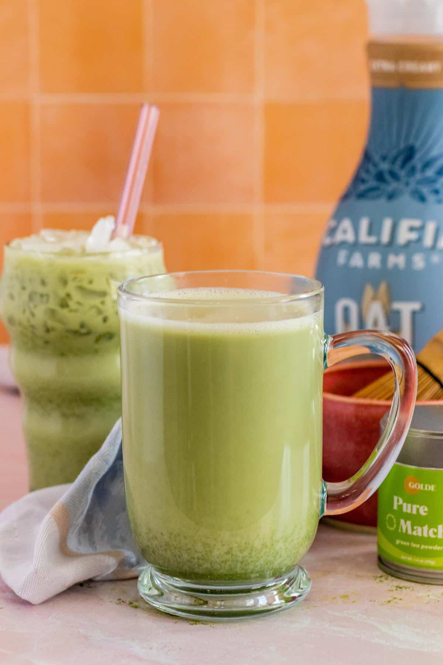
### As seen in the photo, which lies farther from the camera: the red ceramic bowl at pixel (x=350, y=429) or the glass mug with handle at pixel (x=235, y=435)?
The more distant is the red ceramic bowl.

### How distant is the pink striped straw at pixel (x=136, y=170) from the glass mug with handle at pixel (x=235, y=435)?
18.3 centimeters or so.

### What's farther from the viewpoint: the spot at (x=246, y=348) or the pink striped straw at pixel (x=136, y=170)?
The pink striped straw at pixel (x=136, y=170) is the more distant one.

